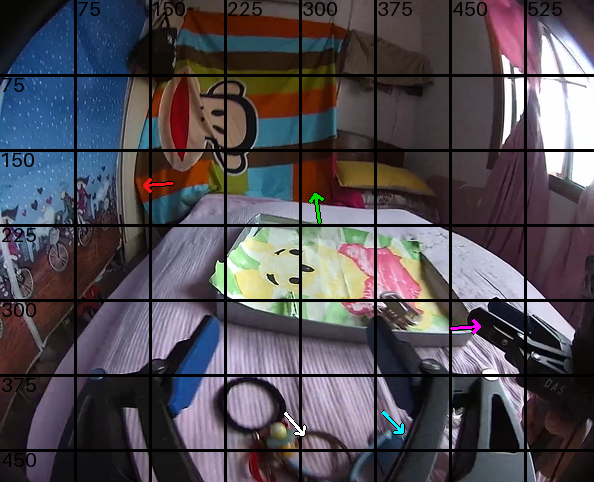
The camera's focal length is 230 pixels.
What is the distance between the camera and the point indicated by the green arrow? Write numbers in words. One hundred thirty-eight centimetres.
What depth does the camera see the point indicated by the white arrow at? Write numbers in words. Fourteen centimetres.
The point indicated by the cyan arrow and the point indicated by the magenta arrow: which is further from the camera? The point indicated by the cyan arrow.
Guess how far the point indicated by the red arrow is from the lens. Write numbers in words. One hundred six centimetres.
